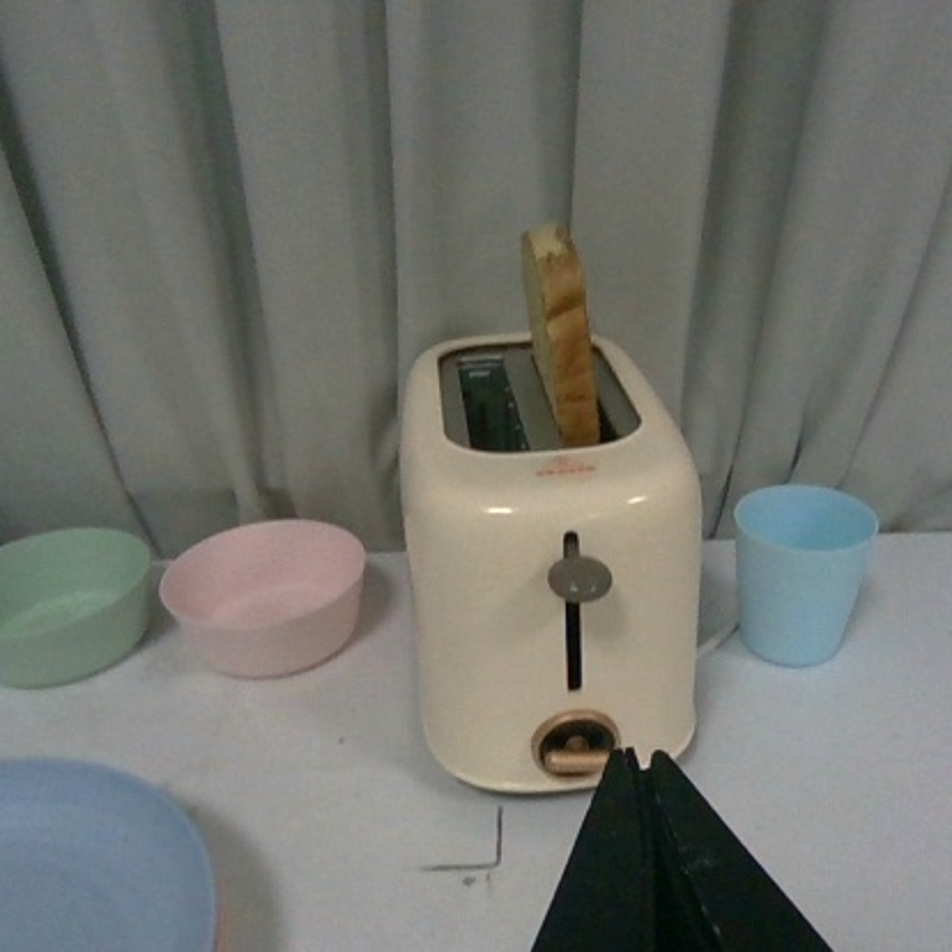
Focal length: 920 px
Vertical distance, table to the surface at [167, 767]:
0.0 cm
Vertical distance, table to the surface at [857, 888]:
0.0 cm
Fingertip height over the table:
25.4 cm
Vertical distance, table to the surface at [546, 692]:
7.5 cm
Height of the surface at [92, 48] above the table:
32.1 cm
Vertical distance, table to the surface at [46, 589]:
1.7 cm
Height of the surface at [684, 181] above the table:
25.0 cm
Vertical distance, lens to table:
32.5 cm
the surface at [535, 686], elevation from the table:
7.8 cm
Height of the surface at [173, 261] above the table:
21.7 cm
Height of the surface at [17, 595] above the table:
2.1 cm
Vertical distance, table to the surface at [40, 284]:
20.5 cm
